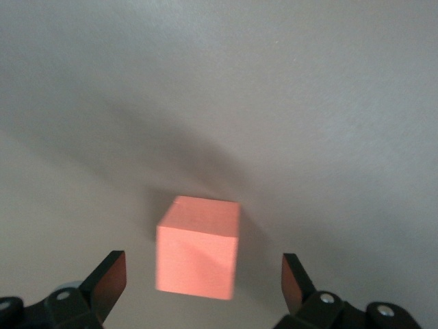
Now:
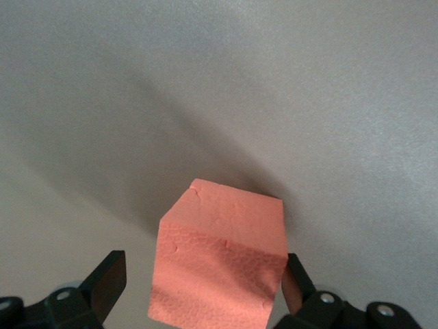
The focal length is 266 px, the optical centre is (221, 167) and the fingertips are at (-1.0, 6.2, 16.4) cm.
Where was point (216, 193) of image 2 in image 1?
[192, 204]
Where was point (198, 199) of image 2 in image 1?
[180, 209]
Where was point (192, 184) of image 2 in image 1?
[174, 200]
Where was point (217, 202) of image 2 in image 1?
[193, 210]
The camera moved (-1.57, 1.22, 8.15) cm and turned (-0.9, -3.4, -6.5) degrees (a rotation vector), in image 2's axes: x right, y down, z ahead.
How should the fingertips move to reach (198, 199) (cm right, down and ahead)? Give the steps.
Match in image 1: (180, 209)
Lens distortion: small
With the camera's turn undone = (180, 209) rotated by (0.9, 3.4, 6.5) degrees = (192, 200)
Parallax in x = 192 - 198 = -6 px, too small to triangulate
Depth ≈ 14.5 cm
Right of the camera = (x - centre x) × depth / focal length = (198 - 221) × 14.5 / 266 = -1.3 cm
Down from the camera = (y - centre y) × depth / focal length = (199 - 167) × 14.5 / 266 = 1.7 cm
Offset = (right, down, depth) - fingertips = (-1.3, 1.7, 14.5) - (-1.0, 6.2, 16.4) = (-0.3, -4.5, -1.9) cm
Between the fingers? no
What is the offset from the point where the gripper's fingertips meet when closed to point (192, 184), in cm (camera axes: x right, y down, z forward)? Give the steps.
Match in image 1: (174, 200)
Lens distortion: small
With the camera's turn undone = (174, 200) rotated by (0.9, 3.4, 6.5) degrees = (187, 191)
Parallax in y = 191 - 184 = 7 px, too small to triangulate
Depth ≈ 16.2 cm
Right of the camera = (x - centre x) × depth / focal length = (192 - 221) × 16.2 / 266 = -1.8 cm
Down from the camera = (y - centre y) × depth / focal length = (184 - 167) × 16.2 / 266 = 1.0 cm
Offset = (right, down, depth) - fingertips = (-1.8, 1.0, 16.2) - (-1.0, 6.2, 16.4) = (-0.8, -5.2, -0.2) cm
Between the fingers? no
